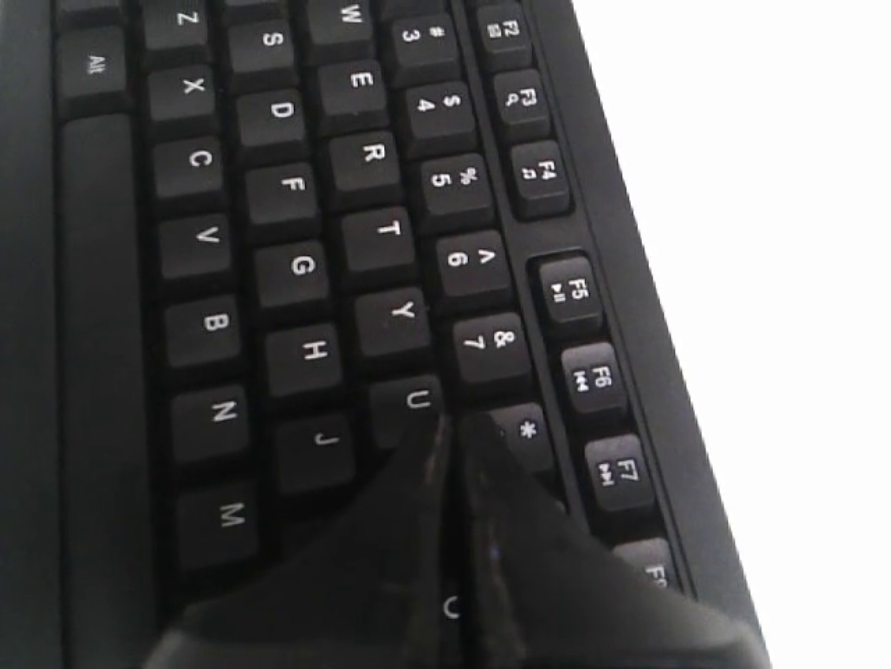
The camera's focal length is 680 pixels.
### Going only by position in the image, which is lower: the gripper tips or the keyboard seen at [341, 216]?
The gripper tips.

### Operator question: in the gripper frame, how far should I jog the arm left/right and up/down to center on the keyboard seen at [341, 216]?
2.3 centimetres left, 4.0 centimetres up.

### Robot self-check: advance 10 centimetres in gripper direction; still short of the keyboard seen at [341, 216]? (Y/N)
N

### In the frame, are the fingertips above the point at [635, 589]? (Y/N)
Y.

